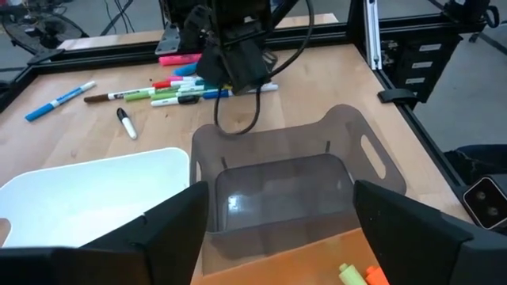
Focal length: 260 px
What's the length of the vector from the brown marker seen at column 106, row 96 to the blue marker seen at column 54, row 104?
About 10 cm

